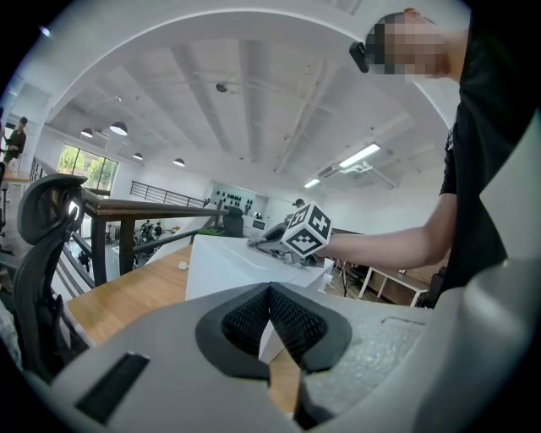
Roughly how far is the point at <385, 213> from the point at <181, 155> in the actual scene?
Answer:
about 8.6 meters
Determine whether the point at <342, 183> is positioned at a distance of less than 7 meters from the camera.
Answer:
yes
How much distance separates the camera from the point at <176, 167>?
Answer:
about 5.3 meters
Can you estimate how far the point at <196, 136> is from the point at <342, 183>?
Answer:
about 6.4 meters
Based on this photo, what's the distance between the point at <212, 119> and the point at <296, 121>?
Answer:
about 2.8 meters
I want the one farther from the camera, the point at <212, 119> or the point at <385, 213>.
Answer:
the point at <212, 119>
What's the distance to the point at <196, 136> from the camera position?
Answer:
about 4.6 meters
